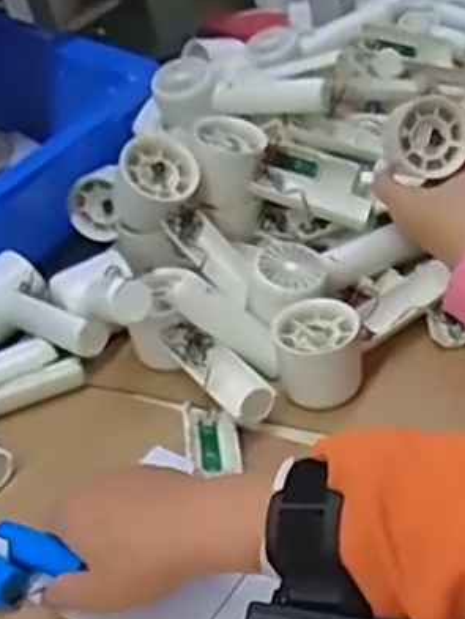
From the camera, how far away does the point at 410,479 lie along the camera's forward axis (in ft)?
1.188

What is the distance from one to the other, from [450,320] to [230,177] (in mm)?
208

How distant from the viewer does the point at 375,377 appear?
60.8 centimetres

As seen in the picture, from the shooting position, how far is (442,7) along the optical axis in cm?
106.6

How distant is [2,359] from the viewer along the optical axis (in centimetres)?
66.6

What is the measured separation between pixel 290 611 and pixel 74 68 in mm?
654

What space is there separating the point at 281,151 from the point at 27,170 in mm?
223

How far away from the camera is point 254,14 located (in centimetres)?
122.7

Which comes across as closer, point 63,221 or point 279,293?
point 279,293

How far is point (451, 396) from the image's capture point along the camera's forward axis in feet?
1.902

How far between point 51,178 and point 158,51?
0.698 m

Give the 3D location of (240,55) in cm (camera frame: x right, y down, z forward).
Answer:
(1.1, -23.4, 86.5)

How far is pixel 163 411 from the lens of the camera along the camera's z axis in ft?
2.049

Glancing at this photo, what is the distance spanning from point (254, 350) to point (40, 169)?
302mm

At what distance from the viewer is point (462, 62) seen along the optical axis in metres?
0.949

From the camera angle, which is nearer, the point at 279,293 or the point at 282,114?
the point at 279,293

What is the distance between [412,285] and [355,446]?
277 mm

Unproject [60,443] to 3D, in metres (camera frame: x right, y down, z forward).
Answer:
(-0.113, 0.091, 0.613)

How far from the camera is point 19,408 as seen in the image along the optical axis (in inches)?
25.04

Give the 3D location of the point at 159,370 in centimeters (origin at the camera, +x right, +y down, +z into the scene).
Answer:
(-5.1, 4.6, 65.4)
